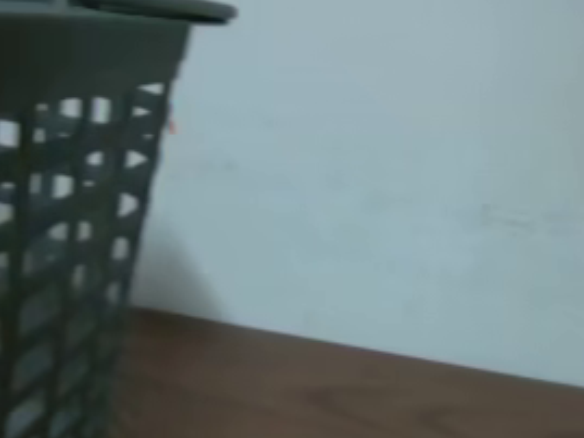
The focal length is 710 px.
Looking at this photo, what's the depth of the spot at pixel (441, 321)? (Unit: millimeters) Depth: 608 mm.
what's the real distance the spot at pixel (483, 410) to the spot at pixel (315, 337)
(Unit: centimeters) I'd say 16 cm.
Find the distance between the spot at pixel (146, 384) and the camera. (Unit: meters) The depth is 0.55 m.
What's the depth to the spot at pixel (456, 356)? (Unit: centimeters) Its depth is about 62 cm.
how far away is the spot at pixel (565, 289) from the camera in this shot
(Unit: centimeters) Roughly 58 cm from the viewpoint.
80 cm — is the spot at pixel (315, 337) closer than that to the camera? Yes.
